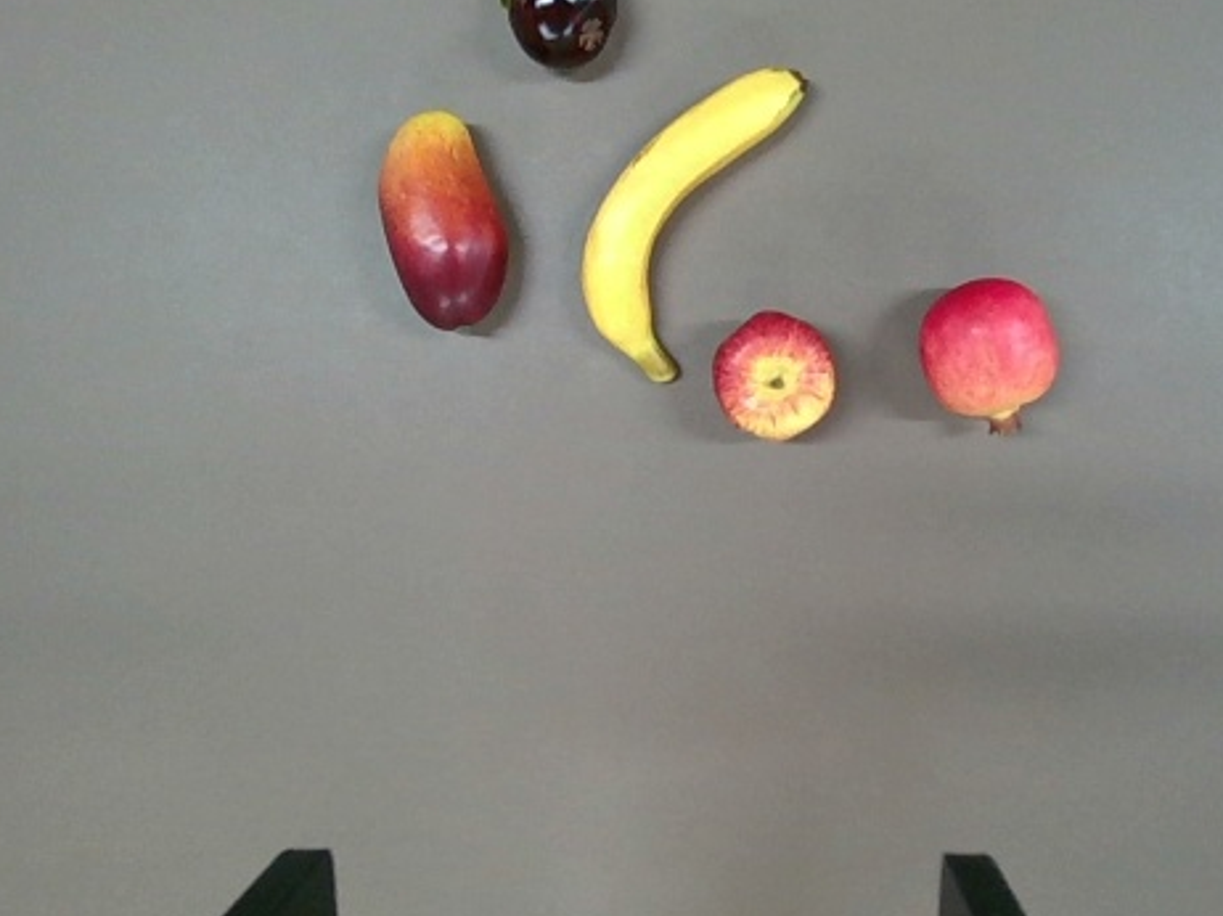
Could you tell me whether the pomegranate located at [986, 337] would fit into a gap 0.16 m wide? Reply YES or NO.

YES

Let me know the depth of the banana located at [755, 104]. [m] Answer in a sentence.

Along the camera's viewing axis, the banana located at [755, 104] is 0.573 m out.

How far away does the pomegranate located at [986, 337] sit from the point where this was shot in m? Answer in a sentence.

The estimated depth of the pomegranate located at [986, 337] from the camera is 0.552 m.

